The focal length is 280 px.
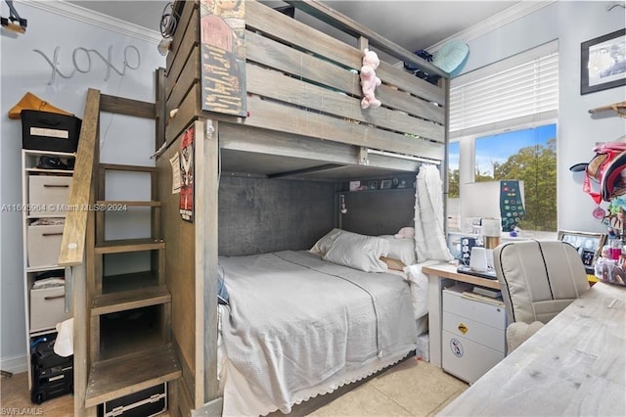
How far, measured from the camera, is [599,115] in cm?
184

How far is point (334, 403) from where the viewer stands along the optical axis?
1753 millimetres

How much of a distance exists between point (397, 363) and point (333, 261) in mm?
1007

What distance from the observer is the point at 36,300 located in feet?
6.48

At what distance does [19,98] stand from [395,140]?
295 centimetres

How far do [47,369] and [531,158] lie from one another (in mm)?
3777

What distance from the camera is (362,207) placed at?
3.38m

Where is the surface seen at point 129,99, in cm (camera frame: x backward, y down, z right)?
(-255, -100, -168)

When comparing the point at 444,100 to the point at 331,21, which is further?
the point at 444,100

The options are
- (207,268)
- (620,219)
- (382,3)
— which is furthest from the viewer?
(382,3)

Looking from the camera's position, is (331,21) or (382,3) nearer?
(331,21)

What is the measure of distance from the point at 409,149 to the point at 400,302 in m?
1.20

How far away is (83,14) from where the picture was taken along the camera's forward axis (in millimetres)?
2402

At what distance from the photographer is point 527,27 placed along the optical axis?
2201 millimetres

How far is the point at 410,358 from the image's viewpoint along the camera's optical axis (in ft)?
7.37

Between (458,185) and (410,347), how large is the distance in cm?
150

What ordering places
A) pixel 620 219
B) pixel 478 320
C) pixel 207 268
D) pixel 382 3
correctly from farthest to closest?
pixel 382 3 → pixel 478 320 → pixel 620 219 → pixel 207 268

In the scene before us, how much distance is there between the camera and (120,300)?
5.33 ft

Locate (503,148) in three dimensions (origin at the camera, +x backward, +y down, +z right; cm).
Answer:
(-232, -50, 158)

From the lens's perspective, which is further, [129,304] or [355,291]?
[355,291]

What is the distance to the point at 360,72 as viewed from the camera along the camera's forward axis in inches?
71.7

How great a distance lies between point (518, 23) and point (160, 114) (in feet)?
10.1

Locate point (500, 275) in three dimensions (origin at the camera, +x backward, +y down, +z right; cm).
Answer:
(-135, 32, 90)
